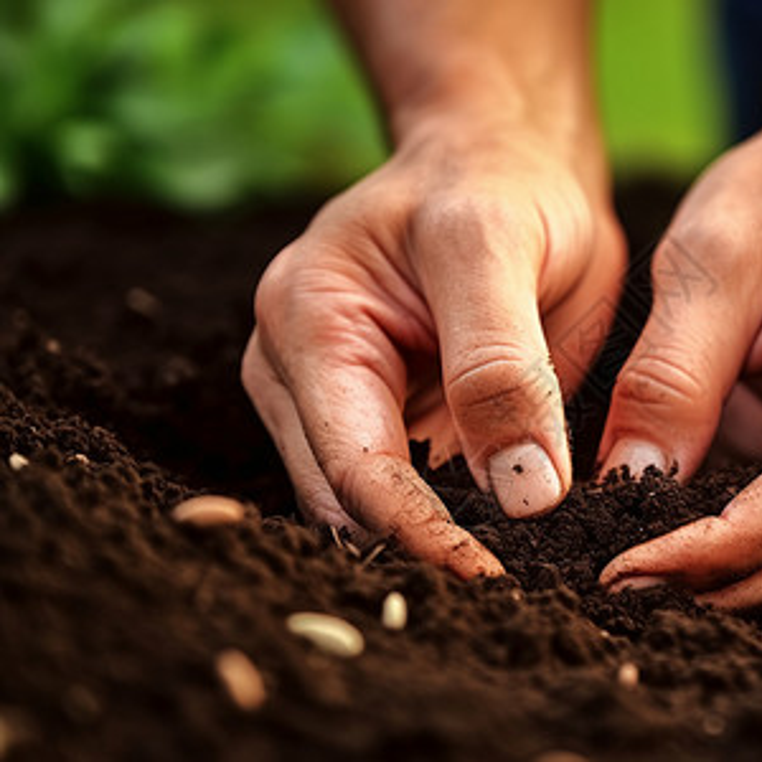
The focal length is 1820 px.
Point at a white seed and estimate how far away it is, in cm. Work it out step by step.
Location: (328, 633)
Opposite edges: (288, 618), (364, 648)
Span in pixels = √((364 - 288)² + (648 - 618)²) = 82 px
Real span ≈ 1.5 cm
Distance from the camera = focal length × real span / span in pixels = 1820 × 1.5 / 82 = 33.3 cm
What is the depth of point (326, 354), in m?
0.416
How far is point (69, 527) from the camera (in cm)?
33.8
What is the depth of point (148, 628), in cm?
31.8
